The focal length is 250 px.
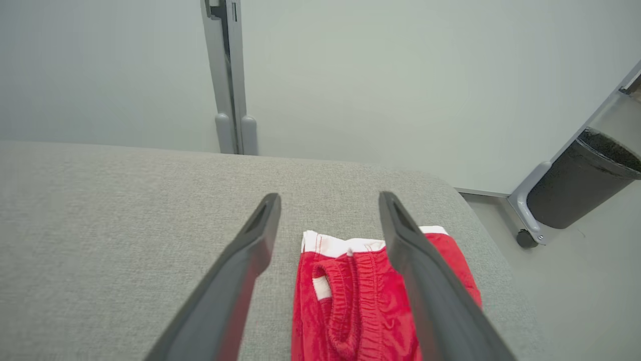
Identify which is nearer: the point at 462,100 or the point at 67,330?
the point at 67,330

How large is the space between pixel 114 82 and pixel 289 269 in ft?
2.239

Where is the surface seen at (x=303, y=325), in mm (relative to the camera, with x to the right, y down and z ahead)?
(-13, 118, 201)

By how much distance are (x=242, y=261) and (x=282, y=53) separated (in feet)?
1.988

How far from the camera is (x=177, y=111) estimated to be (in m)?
0.662

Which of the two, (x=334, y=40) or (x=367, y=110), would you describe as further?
(x=367, y=110)

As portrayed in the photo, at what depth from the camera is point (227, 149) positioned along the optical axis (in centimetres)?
75.0

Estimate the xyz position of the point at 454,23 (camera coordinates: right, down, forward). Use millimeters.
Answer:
(309, -357, 548)

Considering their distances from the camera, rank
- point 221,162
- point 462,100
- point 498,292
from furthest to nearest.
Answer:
point 462,100 > point 221,162 > point 498,292

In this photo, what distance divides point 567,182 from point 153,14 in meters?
1.261

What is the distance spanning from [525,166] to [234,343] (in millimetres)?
1086

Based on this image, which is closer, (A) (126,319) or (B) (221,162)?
(A) (126,319)

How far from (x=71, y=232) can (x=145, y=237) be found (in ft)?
0.243

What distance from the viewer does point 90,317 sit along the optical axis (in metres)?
0.190

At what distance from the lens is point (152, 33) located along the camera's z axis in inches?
20.98

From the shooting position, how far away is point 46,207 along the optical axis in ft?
0.834

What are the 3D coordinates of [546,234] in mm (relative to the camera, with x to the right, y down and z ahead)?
(807, 192, 849)

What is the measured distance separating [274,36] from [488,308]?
61.9 centimetres

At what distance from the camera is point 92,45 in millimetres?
536

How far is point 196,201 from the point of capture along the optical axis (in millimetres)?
293

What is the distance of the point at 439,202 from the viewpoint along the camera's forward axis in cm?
37.4

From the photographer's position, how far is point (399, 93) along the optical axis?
0.658 m

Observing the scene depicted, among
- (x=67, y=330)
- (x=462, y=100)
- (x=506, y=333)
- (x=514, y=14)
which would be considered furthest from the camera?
(x=462, y=100)
